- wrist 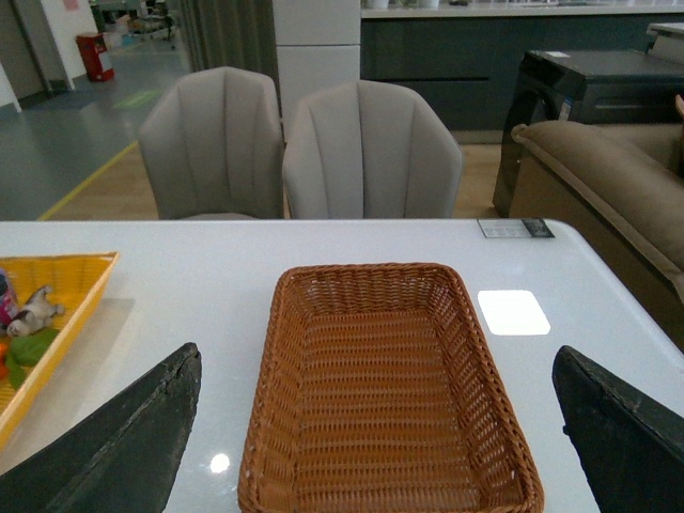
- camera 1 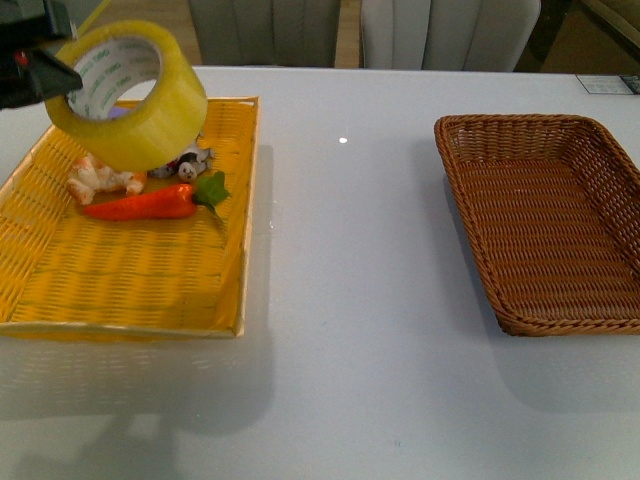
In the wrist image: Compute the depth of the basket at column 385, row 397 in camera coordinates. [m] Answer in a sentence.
The depth is 0.478 meters.

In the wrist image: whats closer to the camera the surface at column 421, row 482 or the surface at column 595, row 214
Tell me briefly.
Closer: the surface at column 421, row 482

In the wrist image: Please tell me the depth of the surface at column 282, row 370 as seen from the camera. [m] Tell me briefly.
About 0.463 meters from the camera.

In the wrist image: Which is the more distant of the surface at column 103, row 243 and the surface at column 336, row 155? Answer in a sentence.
The surface at column 336, row 155 is the more distant one.

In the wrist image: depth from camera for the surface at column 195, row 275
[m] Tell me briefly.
Close to 0.701 meters.

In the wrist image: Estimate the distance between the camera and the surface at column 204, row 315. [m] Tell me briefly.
Looks like 0.616 meters.

